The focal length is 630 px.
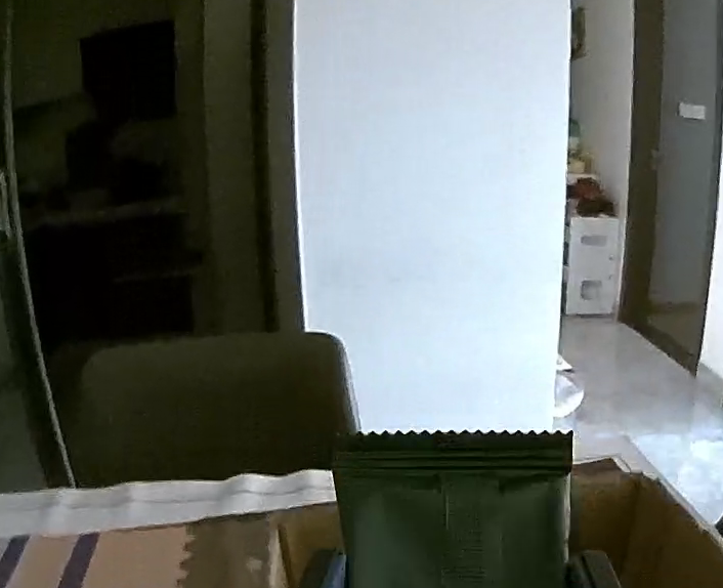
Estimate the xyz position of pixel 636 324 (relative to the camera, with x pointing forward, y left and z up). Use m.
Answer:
(3.482, -1.618, -0.145)

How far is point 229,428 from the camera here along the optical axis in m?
0.775

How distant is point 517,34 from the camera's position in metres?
1.298

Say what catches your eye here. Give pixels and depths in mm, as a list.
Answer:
- open box (672, 572): 313 mm

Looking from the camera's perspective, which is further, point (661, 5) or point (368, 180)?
point (661, 5)

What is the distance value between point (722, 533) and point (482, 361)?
77.5cm

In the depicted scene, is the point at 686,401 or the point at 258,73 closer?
the point at 258,73

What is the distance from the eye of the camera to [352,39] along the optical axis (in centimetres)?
128.4

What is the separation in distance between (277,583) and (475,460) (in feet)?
0.681

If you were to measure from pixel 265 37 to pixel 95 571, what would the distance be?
1109 mm

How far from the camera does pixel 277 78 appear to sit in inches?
50.84

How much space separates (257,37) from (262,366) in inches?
34.38

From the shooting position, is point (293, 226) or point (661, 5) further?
point (661, 5)

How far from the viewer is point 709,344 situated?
8.304 feet

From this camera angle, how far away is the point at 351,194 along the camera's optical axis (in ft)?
4.493

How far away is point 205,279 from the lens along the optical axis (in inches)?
64.60

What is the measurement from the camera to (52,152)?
1482 mm

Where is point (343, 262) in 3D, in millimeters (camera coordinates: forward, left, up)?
(1405, 41, 70)
